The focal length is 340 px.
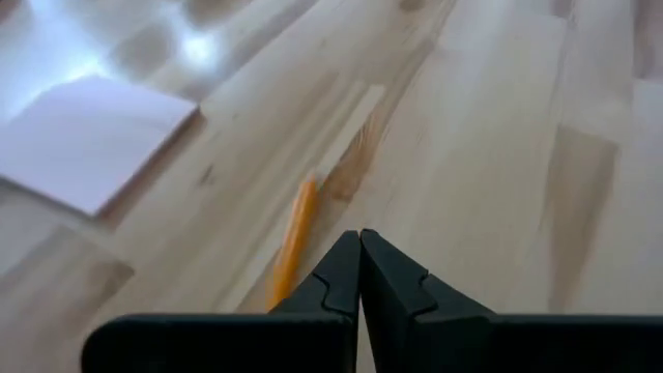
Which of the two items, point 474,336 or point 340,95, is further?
point 340,95

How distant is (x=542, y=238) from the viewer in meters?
0.143

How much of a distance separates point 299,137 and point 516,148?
0.113m

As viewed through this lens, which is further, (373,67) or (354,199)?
(373,67)

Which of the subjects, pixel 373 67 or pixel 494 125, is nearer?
pixel 494 125

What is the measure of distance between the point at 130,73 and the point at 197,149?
0.257 feet

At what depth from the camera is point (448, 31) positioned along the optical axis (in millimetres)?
241

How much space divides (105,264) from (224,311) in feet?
0.164

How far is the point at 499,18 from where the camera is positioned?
0.846 ft

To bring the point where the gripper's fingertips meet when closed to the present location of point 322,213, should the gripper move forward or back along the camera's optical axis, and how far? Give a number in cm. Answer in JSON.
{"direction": "forward", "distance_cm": 3.5}

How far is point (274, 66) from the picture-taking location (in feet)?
0.672

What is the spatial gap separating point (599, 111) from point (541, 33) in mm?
86

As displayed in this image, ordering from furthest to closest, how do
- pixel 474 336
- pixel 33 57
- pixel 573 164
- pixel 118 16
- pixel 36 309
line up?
pixel 118 16 → pixel 33 57 → pixel 573 164 → pixel 36 309 → pixel 474 336

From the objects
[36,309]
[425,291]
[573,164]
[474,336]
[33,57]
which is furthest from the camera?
[33,57]

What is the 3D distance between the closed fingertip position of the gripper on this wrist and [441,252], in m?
0.044

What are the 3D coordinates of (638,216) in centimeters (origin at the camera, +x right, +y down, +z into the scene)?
(14.1, 1.2, 15.4)

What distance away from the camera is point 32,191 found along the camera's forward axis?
141 mm

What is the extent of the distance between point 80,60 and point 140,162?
10.2 cm

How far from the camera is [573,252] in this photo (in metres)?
0.141

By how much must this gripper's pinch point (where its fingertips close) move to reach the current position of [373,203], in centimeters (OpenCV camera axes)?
(0.8, -1.3, 4.0)

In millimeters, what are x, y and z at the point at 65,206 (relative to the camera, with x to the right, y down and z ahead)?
(-111, 7, 137)

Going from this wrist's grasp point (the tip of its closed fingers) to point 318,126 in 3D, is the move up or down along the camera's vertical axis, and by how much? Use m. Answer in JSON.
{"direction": "up", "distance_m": 0.052}

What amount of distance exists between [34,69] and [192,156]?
122 millimetres

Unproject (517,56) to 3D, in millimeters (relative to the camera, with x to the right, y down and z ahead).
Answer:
(126, -91, 228)

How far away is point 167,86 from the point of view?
18.8 centimetres

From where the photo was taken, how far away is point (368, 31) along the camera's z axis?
23.5 centimetres

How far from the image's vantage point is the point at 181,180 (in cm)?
14.9
